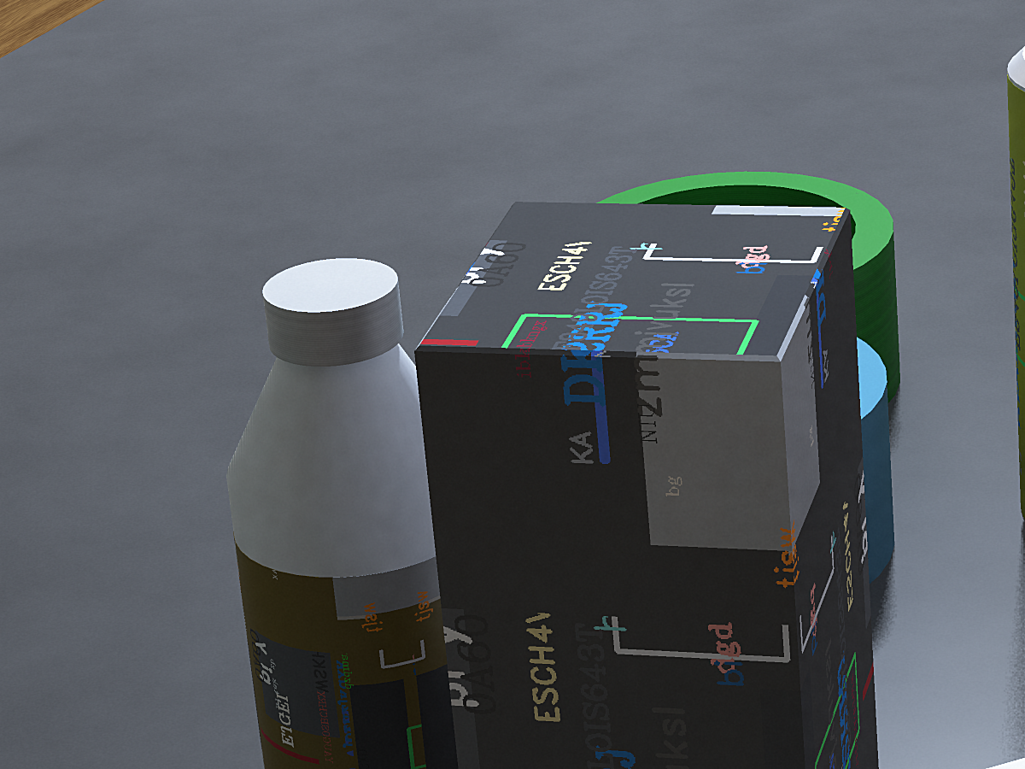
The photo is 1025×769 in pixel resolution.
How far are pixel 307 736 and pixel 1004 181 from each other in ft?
1.518

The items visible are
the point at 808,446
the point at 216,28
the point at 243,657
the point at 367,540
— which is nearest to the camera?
the point at 808,446

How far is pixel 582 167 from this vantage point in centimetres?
126.0

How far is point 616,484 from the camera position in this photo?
0.672m

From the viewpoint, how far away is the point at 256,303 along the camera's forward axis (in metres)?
1.175

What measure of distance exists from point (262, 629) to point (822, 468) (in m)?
0.179

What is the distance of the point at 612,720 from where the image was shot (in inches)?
27.33

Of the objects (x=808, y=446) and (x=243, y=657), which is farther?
(x=243, y=657)

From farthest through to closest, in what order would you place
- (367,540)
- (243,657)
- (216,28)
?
1. (216,28)
2. (243,657)
3. (367,540)

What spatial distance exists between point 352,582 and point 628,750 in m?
0.129

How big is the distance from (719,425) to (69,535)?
40.7 centimetres

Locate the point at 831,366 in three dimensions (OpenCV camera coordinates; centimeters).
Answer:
(6.1, -0.4, 70.1)

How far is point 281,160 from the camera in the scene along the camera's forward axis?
1.292 metres

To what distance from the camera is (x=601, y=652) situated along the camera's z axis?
0.688 meters

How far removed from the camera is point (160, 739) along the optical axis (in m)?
0.923

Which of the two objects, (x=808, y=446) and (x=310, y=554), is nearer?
(x=808, y=446)

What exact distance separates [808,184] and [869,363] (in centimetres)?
13.2

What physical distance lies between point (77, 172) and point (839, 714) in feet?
2.077

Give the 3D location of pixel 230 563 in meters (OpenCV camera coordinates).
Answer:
(-0.078, 0.049, 1.009)

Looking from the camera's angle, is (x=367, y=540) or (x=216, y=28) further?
(x=216, y=28)

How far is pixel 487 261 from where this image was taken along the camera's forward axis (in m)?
0.705

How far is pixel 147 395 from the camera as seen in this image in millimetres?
1117

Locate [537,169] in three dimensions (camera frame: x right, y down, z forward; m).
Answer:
(0.009, -0.074, 1.262)
